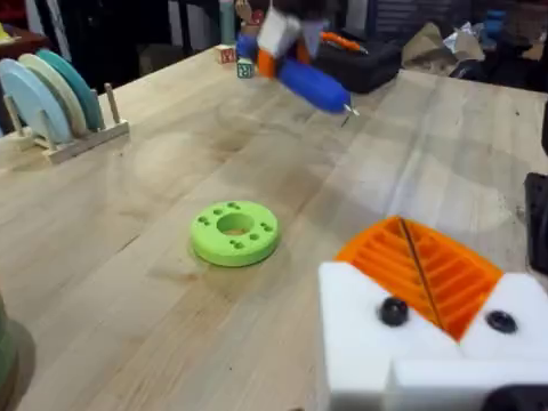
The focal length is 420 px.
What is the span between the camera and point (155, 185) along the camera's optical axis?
52.0 cm

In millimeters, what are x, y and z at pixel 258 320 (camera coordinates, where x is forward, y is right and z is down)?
(351, -13, 97)

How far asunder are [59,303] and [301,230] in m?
0.23

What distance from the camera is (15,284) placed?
384mm

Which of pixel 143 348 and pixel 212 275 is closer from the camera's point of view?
pixel 143 348

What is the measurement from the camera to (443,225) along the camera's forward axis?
1.504 ft

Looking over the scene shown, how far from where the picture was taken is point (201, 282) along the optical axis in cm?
38.6

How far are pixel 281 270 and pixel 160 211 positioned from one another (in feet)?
0.54

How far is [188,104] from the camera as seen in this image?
735 millimetres

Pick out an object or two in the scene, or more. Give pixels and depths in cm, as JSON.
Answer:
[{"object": "blue screwdriver", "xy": [311, 79], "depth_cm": 49.9}, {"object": "dish rack", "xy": [88, 142], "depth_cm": 58.7}]

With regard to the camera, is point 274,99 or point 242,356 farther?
point 274,99

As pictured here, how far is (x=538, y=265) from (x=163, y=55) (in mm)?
2540

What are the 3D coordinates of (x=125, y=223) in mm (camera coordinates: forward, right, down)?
(457, -159, 19)

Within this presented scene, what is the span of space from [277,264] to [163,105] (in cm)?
43.8

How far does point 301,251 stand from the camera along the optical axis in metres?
0.42

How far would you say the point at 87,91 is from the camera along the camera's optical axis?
0.56m

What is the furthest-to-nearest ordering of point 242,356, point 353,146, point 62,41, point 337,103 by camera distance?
point 62,41 > point 353,146 > point 337,103 > point 242,356

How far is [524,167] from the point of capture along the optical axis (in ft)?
1.87
